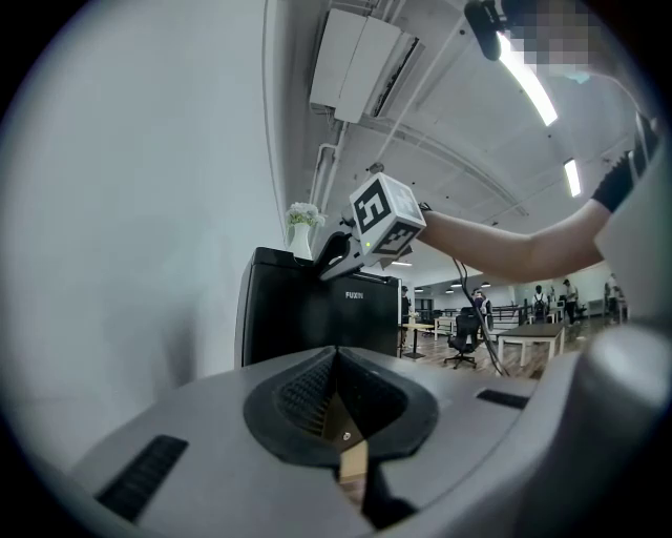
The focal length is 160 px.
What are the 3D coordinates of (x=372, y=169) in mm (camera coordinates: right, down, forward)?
(480, -1317, 1871)

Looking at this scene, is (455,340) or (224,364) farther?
(455,340)

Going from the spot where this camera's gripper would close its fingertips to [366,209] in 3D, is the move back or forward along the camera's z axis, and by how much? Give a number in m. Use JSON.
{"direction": "forward", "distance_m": 0.076}

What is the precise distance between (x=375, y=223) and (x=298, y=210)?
0.460m

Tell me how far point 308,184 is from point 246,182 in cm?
270.6

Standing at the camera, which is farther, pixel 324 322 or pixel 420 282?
pixel 420 282

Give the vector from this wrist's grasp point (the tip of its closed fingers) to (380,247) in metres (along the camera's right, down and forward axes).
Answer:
(0.046, -0.080, 0.076)

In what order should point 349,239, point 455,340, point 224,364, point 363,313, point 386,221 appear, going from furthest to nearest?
point 455,340 > point 224,364 > point 363,313 > point 349,239 > point 386,221

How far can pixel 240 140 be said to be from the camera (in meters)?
0.522

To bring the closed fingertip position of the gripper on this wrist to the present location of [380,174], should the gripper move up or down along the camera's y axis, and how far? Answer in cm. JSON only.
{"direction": "up", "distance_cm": 16.4}

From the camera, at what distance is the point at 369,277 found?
0.390 meters

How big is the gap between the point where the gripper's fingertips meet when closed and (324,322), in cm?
20.5

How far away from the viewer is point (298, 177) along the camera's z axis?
277.0 cm

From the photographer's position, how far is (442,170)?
7.933ft

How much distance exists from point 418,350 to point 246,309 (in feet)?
14.587

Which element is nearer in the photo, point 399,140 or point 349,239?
point 349,239

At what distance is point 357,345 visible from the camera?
0.344m

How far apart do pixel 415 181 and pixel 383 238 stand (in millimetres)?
3612

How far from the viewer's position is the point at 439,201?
10.967 feet

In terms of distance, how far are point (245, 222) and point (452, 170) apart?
11.613 feet

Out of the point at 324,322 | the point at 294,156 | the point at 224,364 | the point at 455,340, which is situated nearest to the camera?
the point at 324,322

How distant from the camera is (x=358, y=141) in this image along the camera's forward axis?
209.3 cm

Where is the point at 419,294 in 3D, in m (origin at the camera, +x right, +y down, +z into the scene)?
(2.939, 0.900, 5.169)

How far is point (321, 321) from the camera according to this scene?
0.990 ft

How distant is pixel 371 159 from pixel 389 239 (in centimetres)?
300.9

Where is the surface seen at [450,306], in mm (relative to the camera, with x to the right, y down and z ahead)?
(3976, 1284, 4714)

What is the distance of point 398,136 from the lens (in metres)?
1.814
